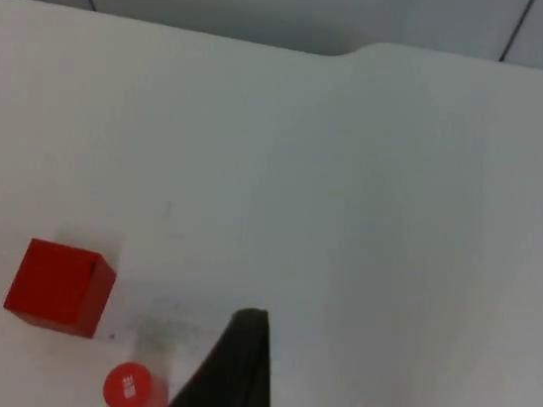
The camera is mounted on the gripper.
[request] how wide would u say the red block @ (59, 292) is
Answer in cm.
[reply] About 6.5cm.
